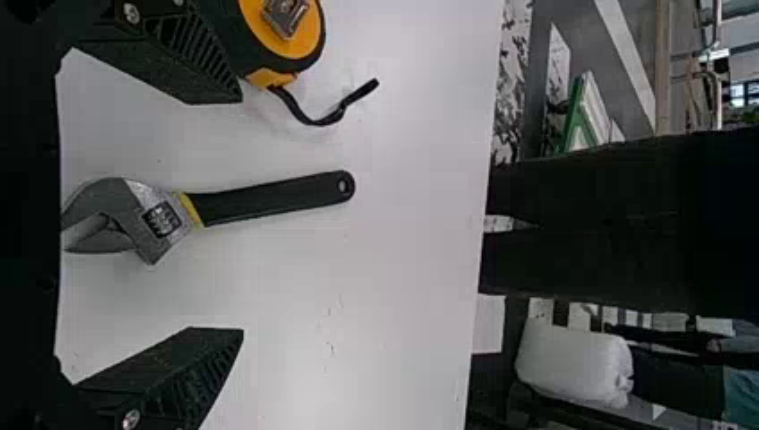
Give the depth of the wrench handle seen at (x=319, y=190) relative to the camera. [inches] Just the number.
11.4

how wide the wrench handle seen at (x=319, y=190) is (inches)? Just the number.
0.8

